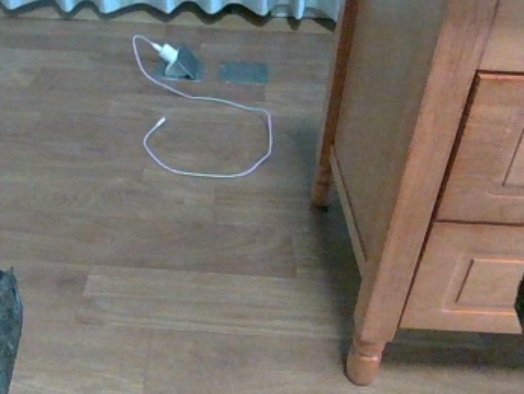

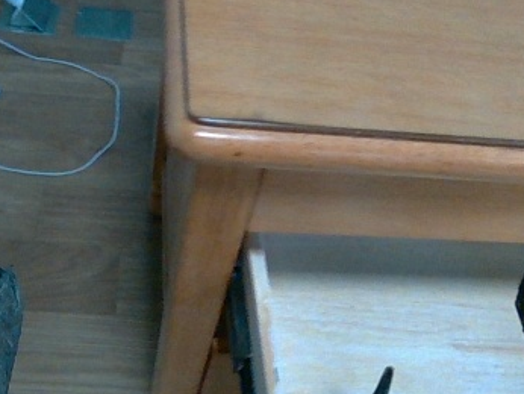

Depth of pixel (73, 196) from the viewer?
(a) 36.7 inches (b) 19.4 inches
(a)

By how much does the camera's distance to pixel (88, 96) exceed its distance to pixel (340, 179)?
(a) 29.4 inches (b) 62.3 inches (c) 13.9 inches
(a)

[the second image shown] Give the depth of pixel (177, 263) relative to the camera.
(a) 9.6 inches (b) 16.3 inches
(b)

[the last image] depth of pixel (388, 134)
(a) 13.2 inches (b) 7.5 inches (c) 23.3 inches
(a)

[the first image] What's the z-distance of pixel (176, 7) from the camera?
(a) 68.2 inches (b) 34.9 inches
(a)

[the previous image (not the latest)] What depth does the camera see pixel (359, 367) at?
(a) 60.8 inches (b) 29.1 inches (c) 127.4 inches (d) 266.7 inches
(b)

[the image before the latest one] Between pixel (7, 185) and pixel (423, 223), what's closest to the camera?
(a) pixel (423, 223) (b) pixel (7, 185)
(a)

